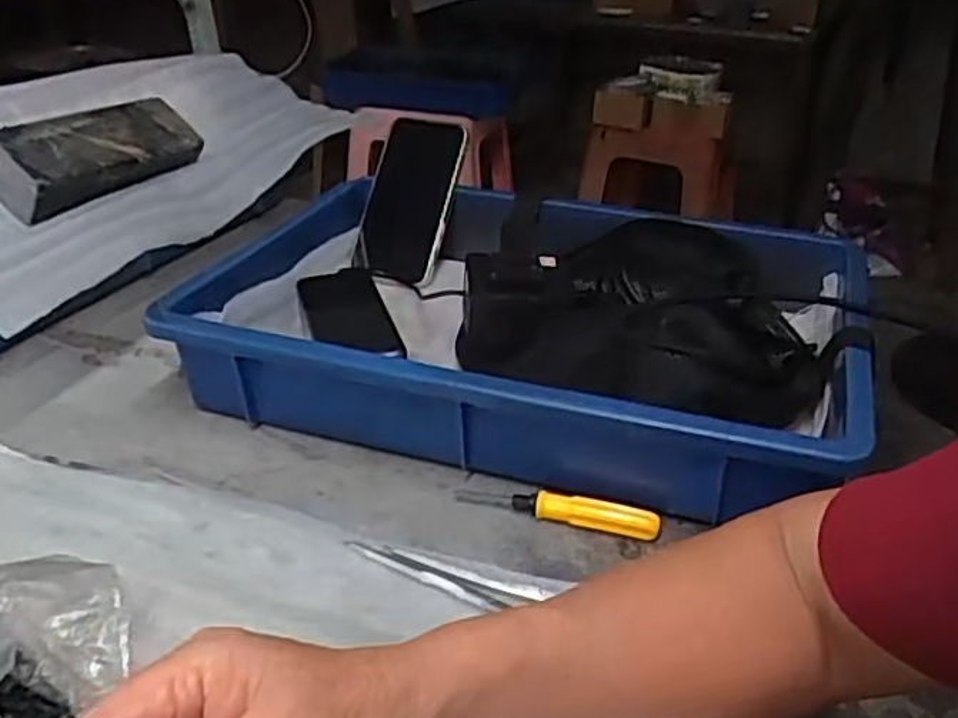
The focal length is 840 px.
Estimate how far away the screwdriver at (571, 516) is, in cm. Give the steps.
Opposite edges: (458, 490), (660, 534)
Real size parallel to the image plane ≈ 11.7 cm
Apparent size = √((660 - 458)² + (534 - 490)²) = 207 px
Distance = focal length × real size / apparent size = 840 × 11.7 / 207 = 47.5 cm
